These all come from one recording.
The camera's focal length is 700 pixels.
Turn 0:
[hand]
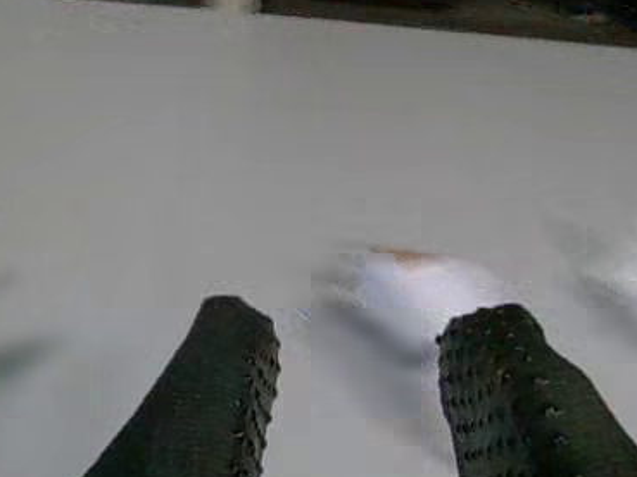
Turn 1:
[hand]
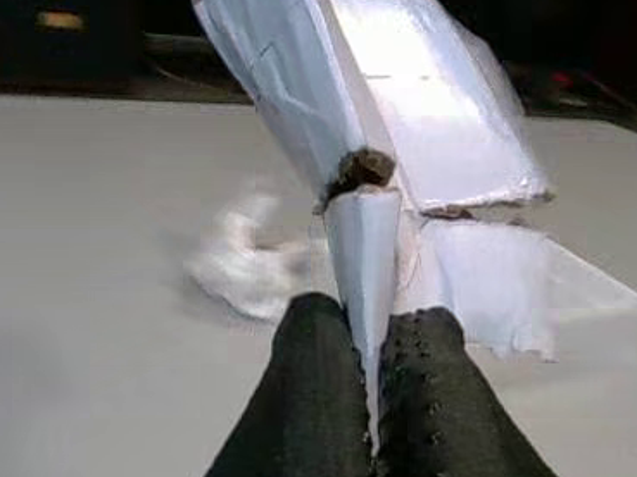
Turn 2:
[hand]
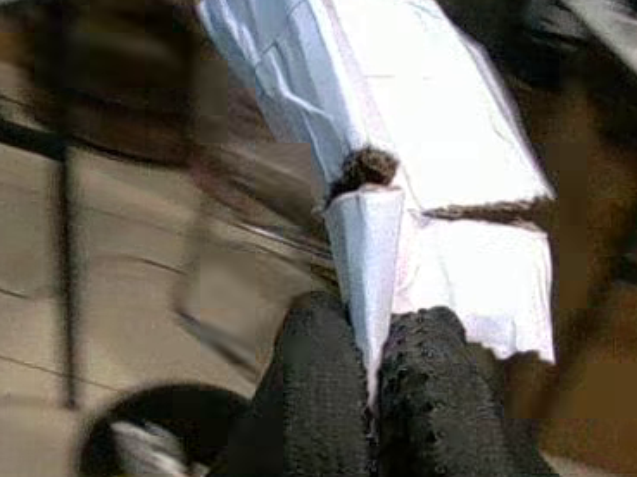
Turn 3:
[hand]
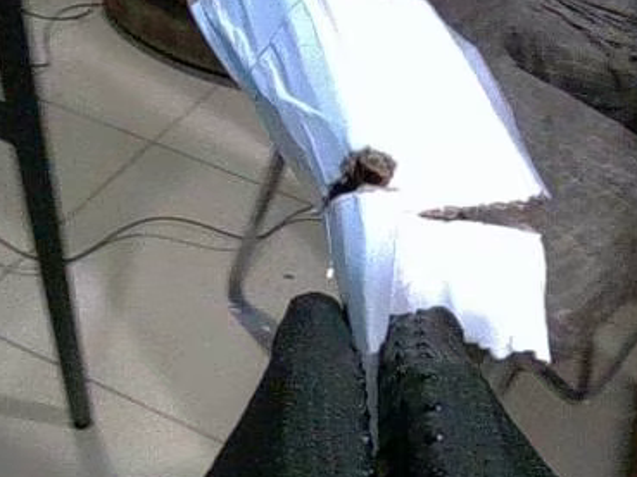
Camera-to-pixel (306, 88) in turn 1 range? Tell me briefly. 11.3 centimetres from the camera.
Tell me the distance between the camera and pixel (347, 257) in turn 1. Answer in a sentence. Pixel (347, 257) in turn 1 sits about 9.5 centimetres away.
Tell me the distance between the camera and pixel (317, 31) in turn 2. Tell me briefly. 11.6 centimetres.
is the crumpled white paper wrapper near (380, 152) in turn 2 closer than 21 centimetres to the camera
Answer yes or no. yes
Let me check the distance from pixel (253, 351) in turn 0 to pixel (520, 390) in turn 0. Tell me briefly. About 3.1 centimetres, straight-line.
